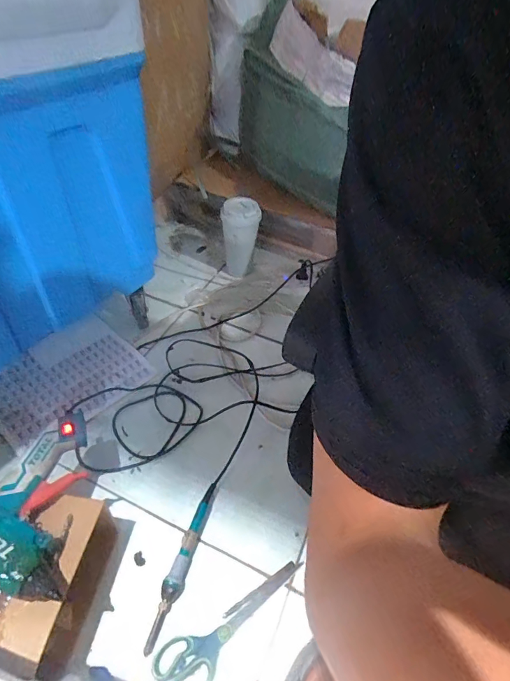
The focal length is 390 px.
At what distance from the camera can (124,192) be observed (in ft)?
2.509

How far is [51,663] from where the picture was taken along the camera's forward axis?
429 millimetres

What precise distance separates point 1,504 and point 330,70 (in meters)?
0.870

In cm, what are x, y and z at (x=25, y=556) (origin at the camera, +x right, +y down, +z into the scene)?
(-23.2, 21.9, 39.4)

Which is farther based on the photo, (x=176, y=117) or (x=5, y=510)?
(x=176, y=117)

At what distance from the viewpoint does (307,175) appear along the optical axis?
849 millimetres

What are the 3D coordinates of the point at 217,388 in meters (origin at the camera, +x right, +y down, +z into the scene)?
(-0.068, 0.087, 0.706)

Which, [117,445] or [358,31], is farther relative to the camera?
[358,31]

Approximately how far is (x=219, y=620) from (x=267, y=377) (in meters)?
0.385

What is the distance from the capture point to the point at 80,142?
567 millimetres

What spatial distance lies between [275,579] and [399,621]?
434 millimetres

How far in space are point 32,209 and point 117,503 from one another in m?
0.470

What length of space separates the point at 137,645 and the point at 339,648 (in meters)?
0.422

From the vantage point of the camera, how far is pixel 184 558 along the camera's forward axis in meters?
0.509

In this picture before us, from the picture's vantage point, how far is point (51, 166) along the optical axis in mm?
576

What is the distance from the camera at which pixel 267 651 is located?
18.28 inches

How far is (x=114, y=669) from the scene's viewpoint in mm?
440

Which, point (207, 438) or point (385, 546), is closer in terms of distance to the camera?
point (385, 546)

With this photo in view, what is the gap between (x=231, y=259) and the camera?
90.4 cm

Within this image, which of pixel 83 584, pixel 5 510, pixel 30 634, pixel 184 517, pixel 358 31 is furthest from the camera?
pixel 358 31

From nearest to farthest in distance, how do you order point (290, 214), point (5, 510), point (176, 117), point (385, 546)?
point (385, 546), point (5, 510), point (290, 214), point (176, 117)

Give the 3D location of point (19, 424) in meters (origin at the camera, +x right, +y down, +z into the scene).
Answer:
(-0.383, 0.137, 0.633)

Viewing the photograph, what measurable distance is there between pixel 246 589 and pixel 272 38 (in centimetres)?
102.5
